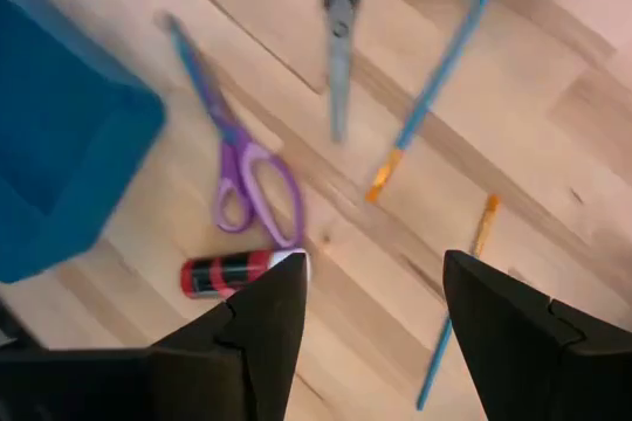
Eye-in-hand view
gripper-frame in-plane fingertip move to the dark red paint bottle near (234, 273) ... 9 centimeters to the left, 9 centimeters down
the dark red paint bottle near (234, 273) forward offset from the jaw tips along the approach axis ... 15 centimeters
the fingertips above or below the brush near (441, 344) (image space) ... above
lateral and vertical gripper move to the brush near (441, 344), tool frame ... 6 centimeters to the right, 14 centimeters down
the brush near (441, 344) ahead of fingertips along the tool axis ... 13 centimeters
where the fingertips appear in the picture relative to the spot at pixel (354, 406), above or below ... above
